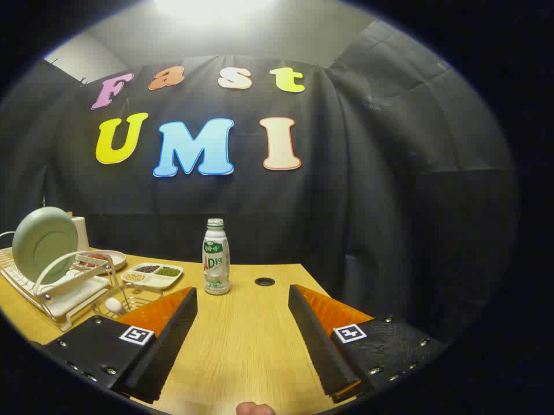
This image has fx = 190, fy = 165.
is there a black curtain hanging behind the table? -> yes, a black curtain hangs behind the table.
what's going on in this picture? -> a gripper's two jaws reach out over a wooden table with a bottle, a dish rack and some food on it, in front of a black curtain decorated with colorful letters.
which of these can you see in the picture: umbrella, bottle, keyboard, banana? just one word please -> bottle
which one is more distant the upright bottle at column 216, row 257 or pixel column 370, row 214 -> Pixel column 370, row 214
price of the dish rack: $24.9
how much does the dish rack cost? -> it costs $24.9
